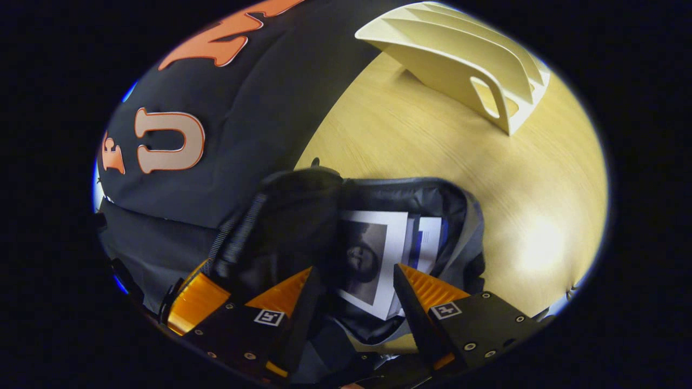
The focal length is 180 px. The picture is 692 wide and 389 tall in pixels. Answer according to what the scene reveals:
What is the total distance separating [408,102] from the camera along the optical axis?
0.938 feet

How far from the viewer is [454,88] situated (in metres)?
0.174

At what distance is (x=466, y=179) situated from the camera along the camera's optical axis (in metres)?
0.198

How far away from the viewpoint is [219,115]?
1.133 ft

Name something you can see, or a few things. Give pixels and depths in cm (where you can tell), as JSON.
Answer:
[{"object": "grey fabric schoolbag", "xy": [468, 234]}, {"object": "cream slotted plastic bookshelf", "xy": [459, 59]}, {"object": "dark photograph", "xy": [373, 254]}, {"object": "pale wooden table", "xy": [432, 151], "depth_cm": 24.4}]

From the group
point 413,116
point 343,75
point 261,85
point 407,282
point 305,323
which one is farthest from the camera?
point 343,75

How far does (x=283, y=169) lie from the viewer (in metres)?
0.678

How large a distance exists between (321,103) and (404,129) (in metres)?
0.346

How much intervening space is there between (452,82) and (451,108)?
0.059 meters

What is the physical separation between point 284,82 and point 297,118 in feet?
0.512

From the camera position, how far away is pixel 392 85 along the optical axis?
32.0 centimetres

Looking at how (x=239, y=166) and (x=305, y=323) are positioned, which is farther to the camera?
(x=239, y=166)

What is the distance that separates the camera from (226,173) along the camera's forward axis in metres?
0.539

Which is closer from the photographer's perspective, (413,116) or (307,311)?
(307,311)

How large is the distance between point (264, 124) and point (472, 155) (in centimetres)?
55.0

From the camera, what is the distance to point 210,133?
1.228 feet

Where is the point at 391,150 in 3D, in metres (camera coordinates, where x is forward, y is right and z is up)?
(0.313, 0.086, 0.105)

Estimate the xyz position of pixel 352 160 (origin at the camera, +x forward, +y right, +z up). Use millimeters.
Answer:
(406, 14, 105)
